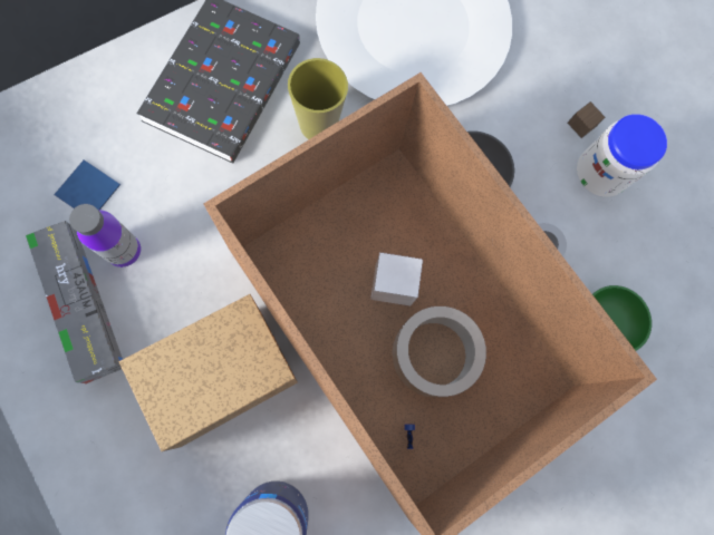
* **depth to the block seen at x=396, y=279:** 0.707 m
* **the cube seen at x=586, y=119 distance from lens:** 0.801 m
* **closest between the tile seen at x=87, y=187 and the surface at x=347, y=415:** The surface at x=347, y=415
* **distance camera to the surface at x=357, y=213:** 0.782 m
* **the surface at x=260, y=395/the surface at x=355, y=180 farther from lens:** The surface at x=355, y=180
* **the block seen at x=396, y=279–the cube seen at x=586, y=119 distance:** 0.335 m
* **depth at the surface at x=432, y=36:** 0.845 m
